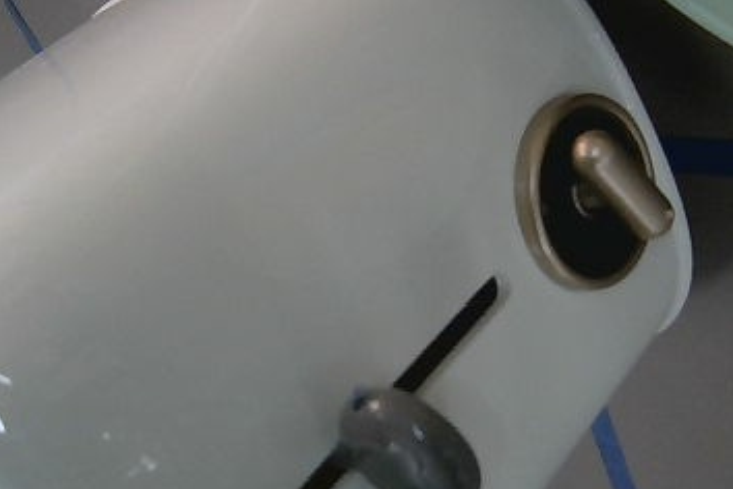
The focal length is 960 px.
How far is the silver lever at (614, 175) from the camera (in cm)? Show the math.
Actual size ~ 2.5 cm
Opposite edges: (578, 138), (665, 229)
Apparent size = sqrt((665 - 578)**2 + (229 - 138)**2) = 126 px
Depth = focal length * actual size / apparent size = 960 * 2.5 / 126 = 19.0 cm
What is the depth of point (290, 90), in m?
0.17
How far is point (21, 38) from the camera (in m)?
0.42
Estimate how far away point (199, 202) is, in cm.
15.9
